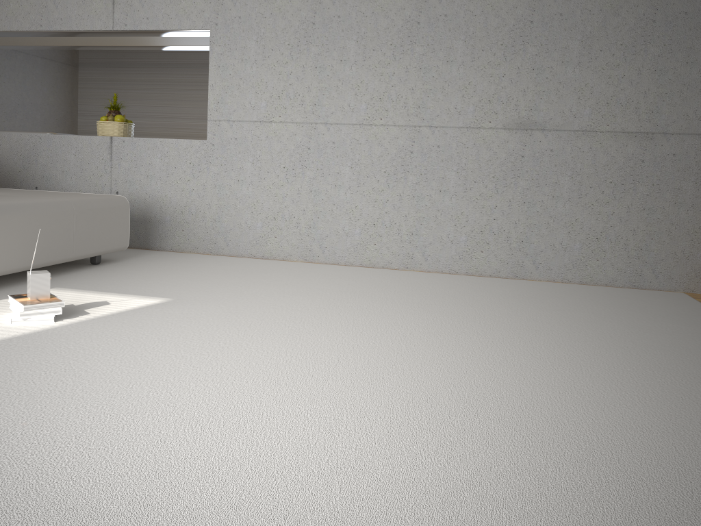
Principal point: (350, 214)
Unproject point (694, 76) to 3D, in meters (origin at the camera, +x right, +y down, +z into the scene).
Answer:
(2.54, -1.02, 4.46)

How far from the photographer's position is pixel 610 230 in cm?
465

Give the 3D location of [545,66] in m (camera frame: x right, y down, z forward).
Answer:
(1.51, -1.14, 4.68)

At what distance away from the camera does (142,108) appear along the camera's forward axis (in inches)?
391

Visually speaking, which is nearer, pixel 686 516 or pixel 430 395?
pixel 686 516

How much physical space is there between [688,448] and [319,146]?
12.2 ft

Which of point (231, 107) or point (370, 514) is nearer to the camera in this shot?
point (370, 514)

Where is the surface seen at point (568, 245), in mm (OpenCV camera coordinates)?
(1703, 242, 4728)

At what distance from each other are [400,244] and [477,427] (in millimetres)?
3089

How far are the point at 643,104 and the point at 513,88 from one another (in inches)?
37.6

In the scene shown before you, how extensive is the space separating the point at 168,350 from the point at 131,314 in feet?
2.27

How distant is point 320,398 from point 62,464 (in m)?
0.85

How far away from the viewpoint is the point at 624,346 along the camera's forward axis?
2984 millimetres

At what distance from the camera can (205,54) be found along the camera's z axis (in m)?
9.64

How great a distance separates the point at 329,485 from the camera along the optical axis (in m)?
1.55

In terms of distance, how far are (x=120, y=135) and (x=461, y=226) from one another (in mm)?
3367

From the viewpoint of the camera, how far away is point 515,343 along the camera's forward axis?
9.70 ft

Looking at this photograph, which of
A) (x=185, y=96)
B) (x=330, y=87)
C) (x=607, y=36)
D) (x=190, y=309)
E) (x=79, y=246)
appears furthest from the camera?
(x=185, y=96)

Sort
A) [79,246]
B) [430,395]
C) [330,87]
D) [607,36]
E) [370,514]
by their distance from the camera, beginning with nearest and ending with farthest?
[370,514] < [430,395] < [79,246] < [607,36] < [330,87]

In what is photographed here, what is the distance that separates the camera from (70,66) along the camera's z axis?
391 inches

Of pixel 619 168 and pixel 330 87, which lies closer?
pixel 619 168

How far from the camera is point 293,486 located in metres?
1.54

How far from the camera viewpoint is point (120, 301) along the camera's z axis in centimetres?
345
